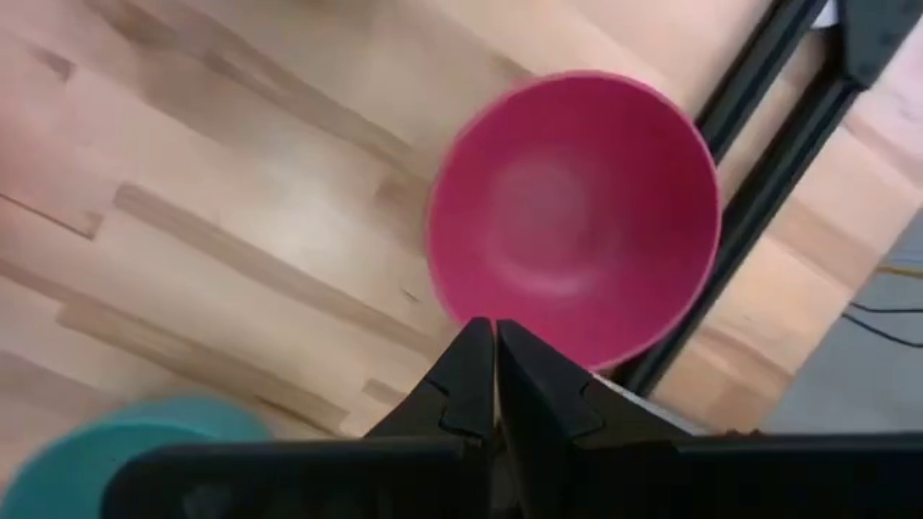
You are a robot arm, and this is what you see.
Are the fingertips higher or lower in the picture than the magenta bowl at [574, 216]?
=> lower
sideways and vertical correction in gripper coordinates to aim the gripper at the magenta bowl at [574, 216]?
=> right: 6.2 cm and down: 2.5 cm
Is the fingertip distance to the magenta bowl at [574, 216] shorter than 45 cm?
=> yes
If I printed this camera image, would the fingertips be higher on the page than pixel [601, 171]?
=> no
